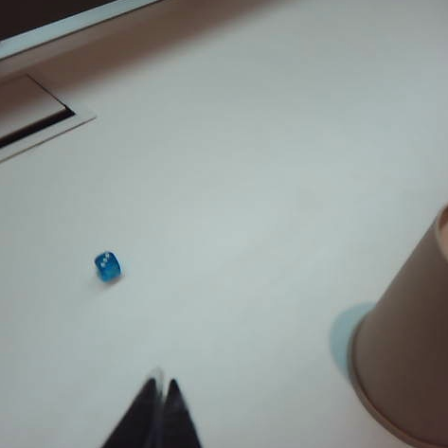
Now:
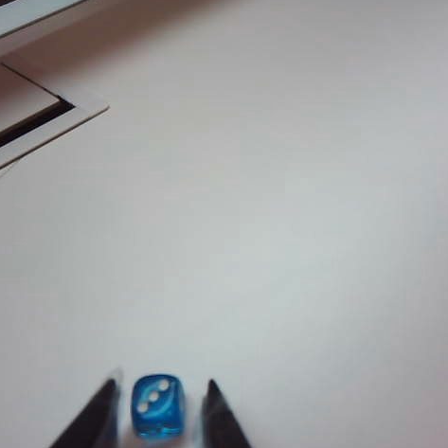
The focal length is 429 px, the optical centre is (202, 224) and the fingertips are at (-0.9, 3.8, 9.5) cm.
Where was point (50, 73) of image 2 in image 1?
[62, 86]
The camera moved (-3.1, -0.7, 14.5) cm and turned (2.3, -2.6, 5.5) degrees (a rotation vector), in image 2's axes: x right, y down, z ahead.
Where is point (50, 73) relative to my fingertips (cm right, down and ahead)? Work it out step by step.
In image 1: (62, 86)
Lens distortion: small
Without the rotation = (62, 86) rotated by (-2.3, 2.6, -5.5) degrees = (73, 119)
Disparity in y = 119 - 73 = 46 px
Pixels from centre = 119 - 224 = -105 px
Depth = (focal length * move down - pixels from centre * move ahead) / disparity = (429 * (-0.7) - (-105) * 14.5) / 46 = (-300.3 - (-1522.5)) / 46 = 1222.2 / 46 = 26.6 cm
Right of the camera = (x - centre x) * depth / focal length = (50 - 202) * 26.6 / 429 = -9.4 cm
Down from the camera = (y - centre y) * depth / focal length = (73 - 224) * 26.6 / 429 = -9.4 cm
From the fingertips = (right, down, depth) - fingertips = (-9.4, -9.4, 26.6) - (-0.9, 3.8, 9.5) = (-8.5, -13.2, 17.1) cm
Between the fingers? no
